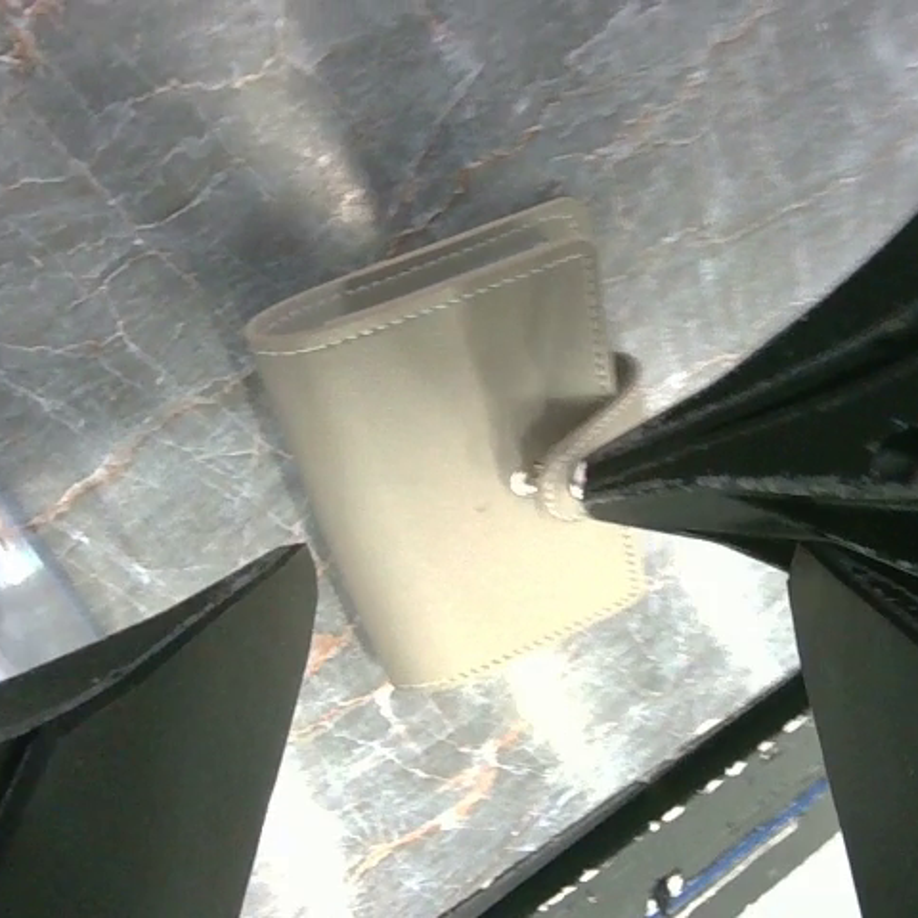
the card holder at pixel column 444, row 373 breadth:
8.0 cm
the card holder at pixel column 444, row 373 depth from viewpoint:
17.4 cm
